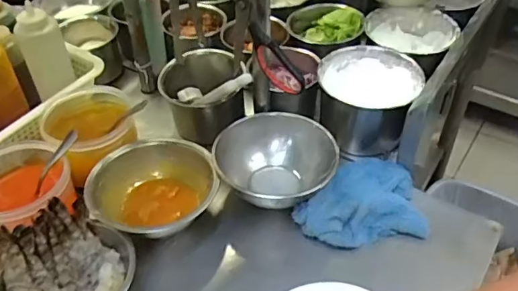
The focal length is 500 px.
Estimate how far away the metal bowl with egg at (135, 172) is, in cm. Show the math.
Opposite edges: (84, 186), (219, 186)
Actual size ~ 18.4 cm
Size in pixels = 219 - 84 = 135 px
Distance = focal length * actual size / size in pixels = 500 * 18.4 / 135 = 68.1 cm
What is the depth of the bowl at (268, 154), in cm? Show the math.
Opposite edges: (212, 158), (339, 158)
Actual size ~ 18.2 cm
Size in pixels = 339 - 212 = 127 px
Distance = focal length * actual size / size in pixels = 500 * 18.2 / 127 = 71.7 cm
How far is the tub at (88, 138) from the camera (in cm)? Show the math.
Opposite edges: (68, 160), (136, 102)
Actual size ~ 13.4 cm
Size in pixels = sqrt((136 - 68)**2 + (160 - 102)**2) = 89 px
Distance = focal length * actual size / size in pixels = 500 * 13.4 / 89 = 75.3 cm
